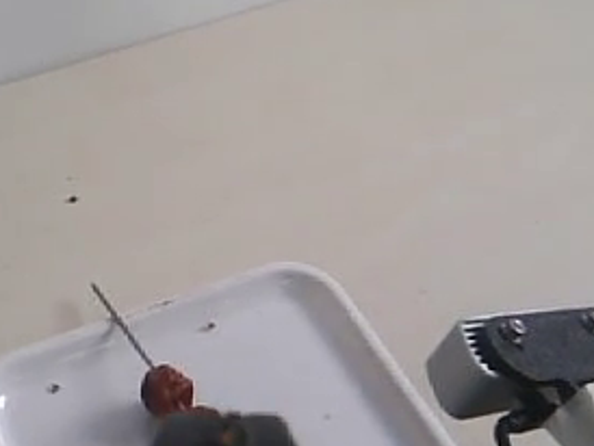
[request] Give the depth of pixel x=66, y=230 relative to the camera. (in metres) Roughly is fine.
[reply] 0.57 meters
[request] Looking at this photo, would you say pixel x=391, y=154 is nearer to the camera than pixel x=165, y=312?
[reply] nope
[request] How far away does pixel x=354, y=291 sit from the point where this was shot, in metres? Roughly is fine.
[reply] 0.56 meters
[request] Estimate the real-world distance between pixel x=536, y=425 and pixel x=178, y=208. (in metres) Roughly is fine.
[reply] 0.29 meters
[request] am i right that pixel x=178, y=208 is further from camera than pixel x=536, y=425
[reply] yep
